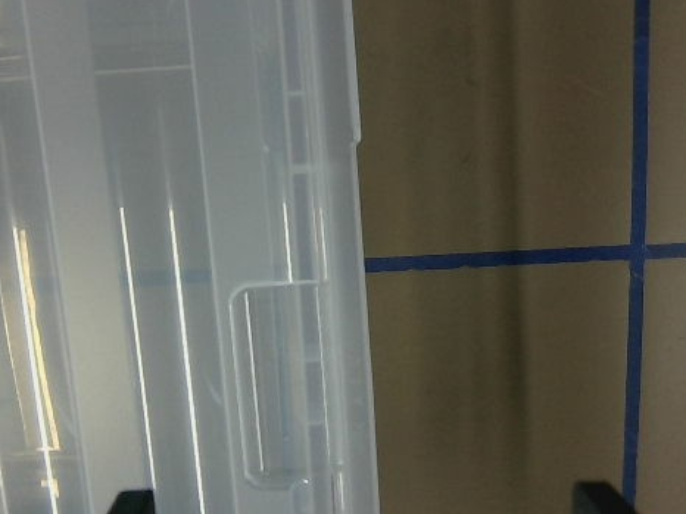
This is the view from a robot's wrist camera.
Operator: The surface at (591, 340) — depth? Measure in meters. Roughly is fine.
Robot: ~0.47 m.
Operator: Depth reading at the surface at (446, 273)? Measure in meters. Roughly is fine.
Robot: ~0.46 m.
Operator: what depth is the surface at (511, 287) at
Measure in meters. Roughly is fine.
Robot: ~0.46 m.
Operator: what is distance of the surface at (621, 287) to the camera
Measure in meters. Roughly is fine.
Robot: ~0.47 m.
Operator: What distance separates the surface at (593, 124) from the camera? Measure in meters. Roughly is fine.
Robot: ~0.45 m.
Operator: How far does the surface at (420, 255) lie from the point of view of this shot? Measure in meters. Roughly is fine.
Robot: ~0.46 m.
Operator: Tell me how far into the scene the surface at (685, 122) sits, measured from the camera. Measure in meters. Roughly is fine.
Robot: ~0.45 m.
